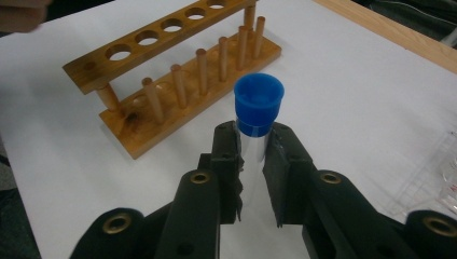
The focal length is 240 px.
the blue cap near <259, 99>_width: 0.5 inches.
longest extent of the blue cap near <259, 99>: 0.9 inches.
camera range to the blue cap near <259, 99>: 2.9 inches.
